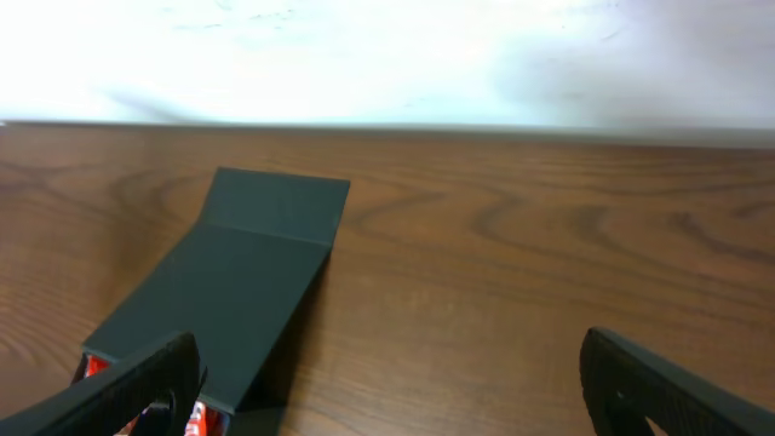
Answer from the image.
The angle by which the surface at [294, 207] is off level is 0 deg.
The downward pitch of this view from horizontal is 63 deg.
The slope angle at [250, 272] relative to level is 27 deg.
